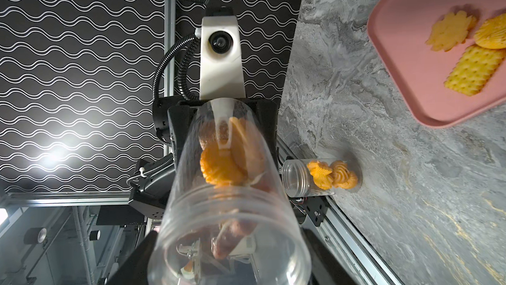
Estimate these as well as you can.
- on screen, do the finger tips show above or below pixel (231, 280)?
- The finger tips appear above pixel (231, 280) in the photo.
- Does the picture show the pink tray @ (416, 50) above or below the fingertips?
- The pink tray @ (416, 50) appears above the fingertips in the picture.
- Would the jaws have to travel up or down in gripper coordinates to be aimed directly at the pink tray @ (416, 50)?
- It's up.
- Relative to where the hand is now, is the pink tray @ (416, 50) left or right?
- From what I can see, right.
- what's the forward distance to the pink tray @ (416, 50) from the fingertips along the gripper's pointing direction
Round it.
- I'd say 25 cm.
